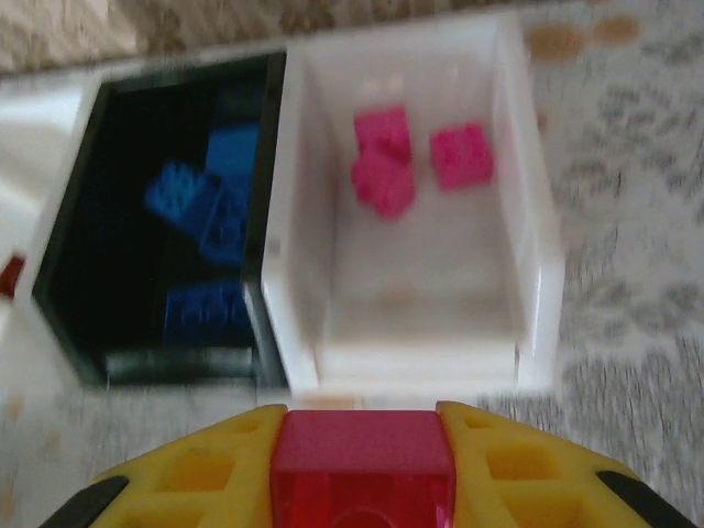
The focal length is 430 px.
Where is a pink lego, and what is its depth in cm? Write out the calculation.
Position in the image: (364, 485)
Endpoints: (271, 469), (454, 469)
Apparent size = 454 - 271 = 183 px
Real size ≈ 2.9 cm
Distance = focal length · real size / apparent size = 430 · 2.9 / 183 = 6.8 cm
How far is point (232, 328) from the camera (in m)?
0.23
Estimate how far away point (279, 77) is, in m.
0.23
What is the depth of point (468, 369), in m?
0.19
